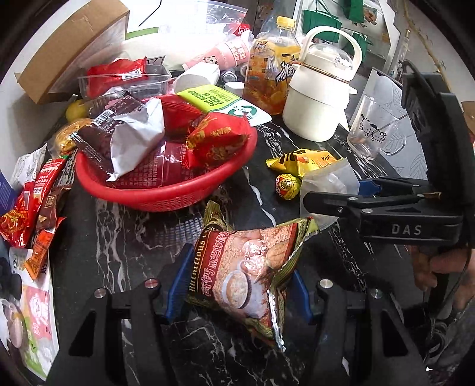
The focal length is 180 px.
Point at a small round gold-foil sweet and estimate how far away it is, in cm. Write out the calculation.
Position in the image: (287, 186)
Endpoints: (288, 173), (288, 200)
Apparent size = 200 − 173 = 27 px
True size ≈ 2.7 cm
Depth = focal length × true size / apparent size = 180 × 2.7 / 27 = 18.0 cm
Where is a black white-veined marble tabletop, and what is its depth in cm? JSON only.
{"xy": [119, 237], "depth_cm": 13.9}
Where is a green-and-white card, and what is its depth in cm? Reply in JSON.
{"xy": [226, 104], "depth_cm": 17.6}
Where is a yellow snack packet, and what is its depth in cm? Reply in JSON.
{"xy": [303, 162], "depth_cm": 18.1}
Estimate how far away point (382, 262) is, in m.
0.15
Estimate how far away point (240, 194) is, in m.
0.19
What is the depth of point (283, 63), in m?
0.23
